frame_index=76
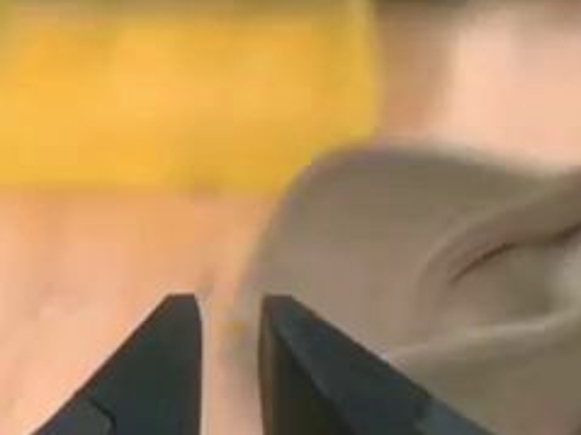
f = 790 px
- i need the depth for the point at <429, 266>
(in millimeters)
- Roughly 419 millimetres
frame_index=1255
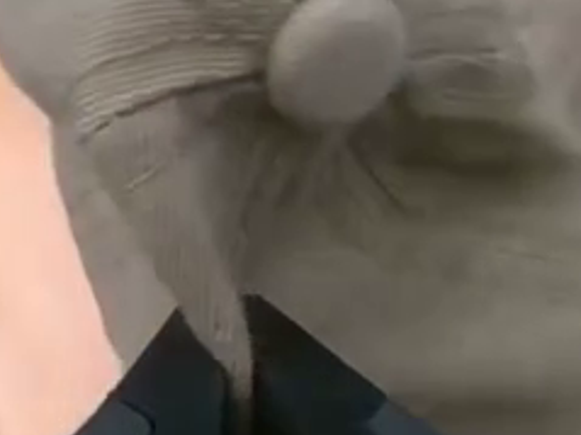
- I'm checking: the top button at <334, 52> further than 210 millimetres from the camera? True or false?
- False
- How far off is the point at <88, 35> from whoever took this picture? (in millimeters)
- Roughly 101 millimetres
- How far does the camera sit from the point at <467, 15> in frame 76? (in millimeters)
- Roughly 604 millimetres
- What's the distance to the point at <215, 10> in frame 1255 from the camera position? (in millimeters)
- Roughly 102 millimetres
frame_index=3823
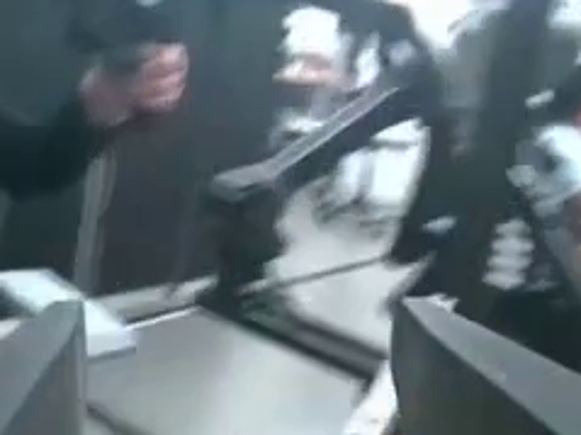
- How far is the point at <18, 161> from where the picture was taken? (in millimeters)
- Roughly 845 millimetres
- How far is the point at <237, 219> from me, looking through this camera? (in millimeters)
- Roughly 871 millimetres
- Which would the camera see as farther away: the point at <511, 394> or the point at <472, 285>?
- The point at <472, 285>
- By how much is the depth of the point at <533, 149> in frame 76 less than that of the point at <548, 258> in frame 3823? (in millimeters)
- 203 millimetres
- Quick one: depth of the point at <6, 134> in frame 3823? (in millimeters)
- Roughly 841 millimetres
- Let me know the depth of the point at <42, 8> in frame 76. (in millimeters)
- Roughly 594 millimetres
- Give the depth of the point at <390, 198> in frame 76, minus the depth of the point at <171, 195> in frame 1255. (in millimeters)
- 339 millimetres
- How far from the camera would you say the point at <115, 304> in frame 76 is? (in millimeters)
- Roughly 435 millimetres
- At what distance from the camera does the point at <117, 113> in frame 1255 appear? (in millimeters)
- Roughly 98 millimetres
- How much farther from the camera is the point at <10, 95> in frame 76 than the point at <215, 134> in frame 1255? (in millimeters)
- 425 millimetres
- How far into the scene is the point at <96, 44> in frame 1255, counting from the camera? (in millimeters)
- Roughly 100 millimetres
